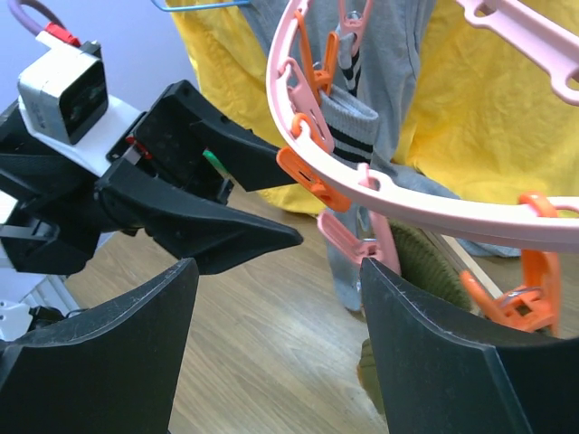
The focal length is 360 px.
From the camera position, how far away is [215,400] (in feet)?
1.56

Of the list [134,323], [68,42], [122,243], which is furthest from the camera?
[122,243]

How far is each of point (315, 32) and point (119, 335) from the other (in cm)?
37.8

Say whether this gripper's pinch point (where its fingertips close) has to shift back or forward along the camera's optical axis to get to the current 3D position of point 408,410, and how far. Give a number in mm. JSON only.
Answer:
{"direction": "back", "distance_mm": 61}

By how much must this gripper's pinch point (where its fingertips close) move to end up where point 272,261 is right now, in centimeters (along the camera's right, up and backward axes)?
(-2.6, -5.1, -44.0)

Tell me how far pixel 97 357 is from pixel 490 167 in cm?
54.8

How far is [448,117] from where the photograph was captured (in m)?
0.52

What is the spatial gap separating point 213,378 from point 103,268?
15.06 inches

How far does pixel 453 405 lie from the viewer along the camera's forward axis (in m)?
0.06

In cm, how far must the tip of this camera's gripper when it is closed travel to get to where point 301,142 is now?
6.4

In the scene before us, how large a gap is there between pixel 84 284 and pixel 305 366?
51.1 centimetres

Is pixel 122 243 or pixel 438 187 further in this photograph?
pixel 122 243

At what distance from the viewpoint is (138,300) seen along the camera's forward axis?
9.8cm

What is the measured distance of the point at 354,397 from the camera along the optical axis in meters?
0.42

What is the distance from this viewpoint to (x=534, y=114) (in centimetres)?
43.4

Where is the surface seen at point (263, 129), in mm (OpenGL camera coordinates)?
(-44, 137, -547)

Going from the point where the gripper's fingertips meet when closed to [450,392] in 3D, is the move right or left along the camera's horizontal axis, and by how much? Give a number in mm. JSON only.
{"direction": "right", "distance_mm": 35}

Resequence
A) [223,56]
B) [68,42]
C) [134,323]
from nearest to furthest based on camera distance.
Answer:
[134,323]
[68,42]
[223,56]

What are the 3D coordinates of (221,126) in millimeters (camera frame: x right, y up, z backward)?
(-51, 67, -256)

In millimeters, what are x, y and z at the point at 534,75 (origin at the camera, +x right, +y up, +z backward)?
(281, 167, -407)

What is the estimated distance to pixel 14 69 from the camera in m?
0.60

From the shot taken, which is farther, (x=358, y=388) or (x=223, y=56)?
(x=223, y=56)

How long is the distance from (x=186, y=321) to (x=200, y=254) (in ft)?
0.32

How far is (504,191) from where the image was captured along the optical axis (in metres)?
0.48

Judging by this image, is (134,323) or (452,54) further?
(452,54)

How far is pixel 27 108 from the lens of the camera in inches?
7.21

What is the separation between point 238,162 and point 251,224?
0.08m
